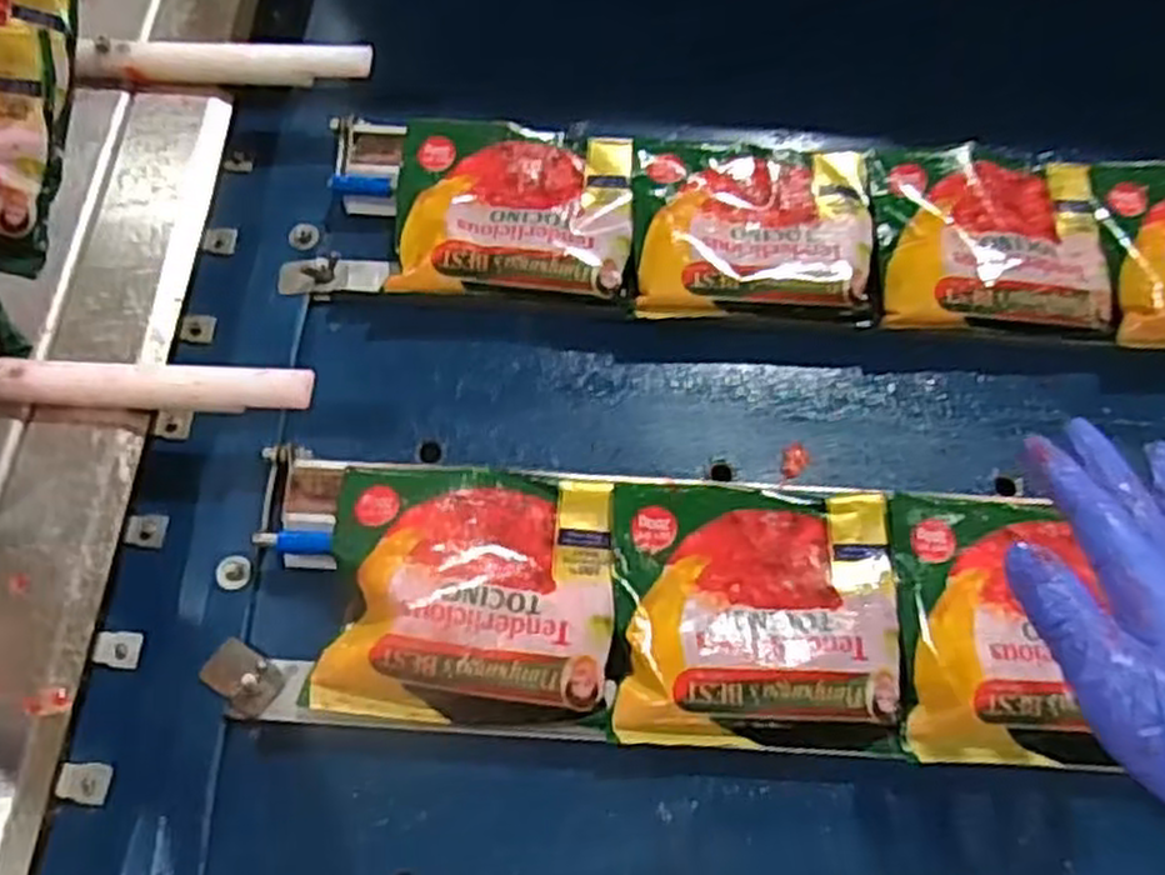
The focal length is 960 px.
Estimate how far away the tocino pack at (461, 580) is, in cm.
48.2
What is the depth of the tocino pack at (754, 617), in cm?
47.4
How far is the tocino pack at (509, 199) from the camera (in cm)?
58.4
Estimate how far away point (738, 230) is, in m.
0.576
